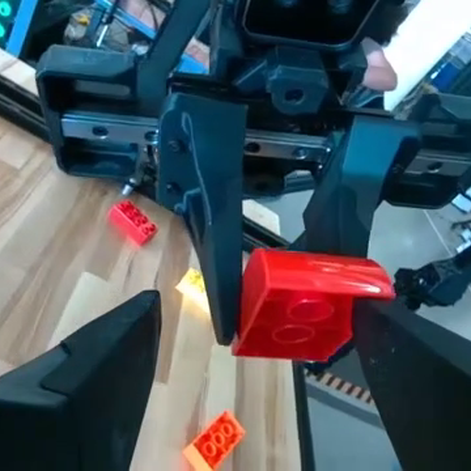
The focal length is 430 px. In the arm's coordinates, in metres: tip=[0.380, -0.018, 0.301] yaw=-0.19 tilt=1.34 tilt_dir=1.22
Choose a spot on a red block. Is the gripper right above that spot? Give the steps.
Red block: pixel (304, 287)
Spot straight below the gripper: (265, 313)
Offset right in the picture ≈ 0.005 m
Offset up in the picture ≈ 0.003 m
Picture right, in the arm's axes = (cos(yaw), sin(yaw)) = (cos(-0.19), sin(-0.19)) = (0.982, -0.189)
Picture up, in the arm's axes = (-sin(yaw), cos(yaw)) = (0.189, 0.982)
Move = offset right × picture right + offset up × picture up = 0.005 × (0.982, -0.189) + 0.003 × (0.189, 0.982) = (0.005, 0.002) m
Target = tip + move = (0.380, -0.018) + (0.005, 0.002) = (0.385, -0.016) m
Length of the move = √(0.005² + 0.002²) = 0.005 m
Lined up (within 0.02 m)? 0.005 < 0.02, so yes
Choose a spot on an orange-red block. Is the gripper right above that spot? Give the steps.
Orange-red block: pixel (211, 446)
Spot straight below the gripper: (265, 313)
Offset right in the picture ≈ 0.155 m, after correcting for the viewing angle (in raw pixels, the point is left of the landing spot)
Offset up in the picture ≈ 0.139 m, after correcting for the viewing angle (in raw pixels, the point is below the landing spot)
Picture right, in the arm's axes = (cos(yaw), sin(yaw)) = (cos(-0.19), sin(-0.19)) = (0.982, -0.189)
Picture up, in the arm's axes = (-sin(yaw), cos(yaw)) = (0.189, 0.982)
Move = offset right × picture right + offset up × picture up = 0.155 × (0.982, -0.189) + 0.139 × (0.189, 0.982) = (0.178, 0.107) m
Target = tip + move = (0.380, -0.018) + (0.178, 0.107) = (0.558, 0.089) m
Length of the move = √(0.178² + 0.107²) = 0.208 m
Lined up (within 0.02 m)? 0.208 ≥ 0.02, so no
